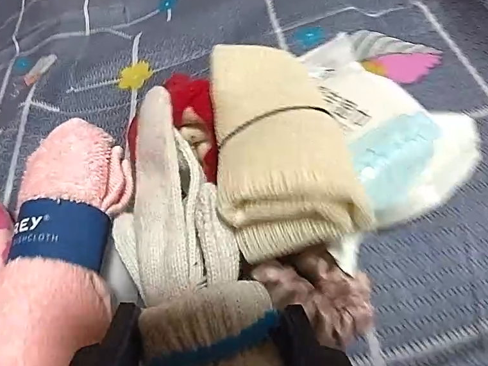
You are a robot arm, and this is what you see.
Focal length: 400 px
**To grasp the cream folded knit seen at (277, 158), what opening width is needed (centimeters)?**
4.4 cm

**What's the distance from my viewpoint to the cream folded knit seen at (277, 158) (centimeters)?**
12.1 cm

